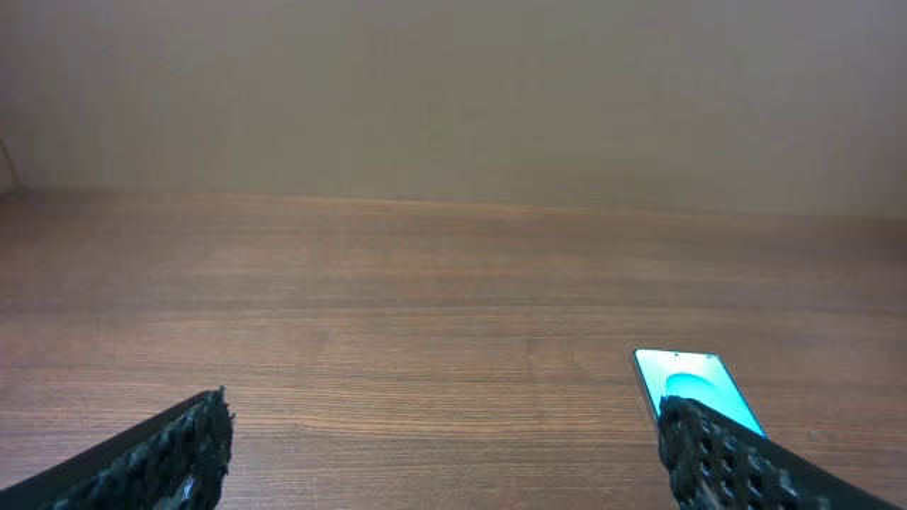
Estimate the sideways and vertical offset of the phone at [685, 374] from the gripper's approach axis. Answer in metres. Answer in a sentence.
Move the gripper 0.177 m to the right and 0.163 m down.
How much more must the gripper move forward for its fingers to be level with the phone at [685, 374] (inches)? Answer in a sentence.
The remaining forward travel before the fingers are even with the phone at [685, 374] is 8.0 in.
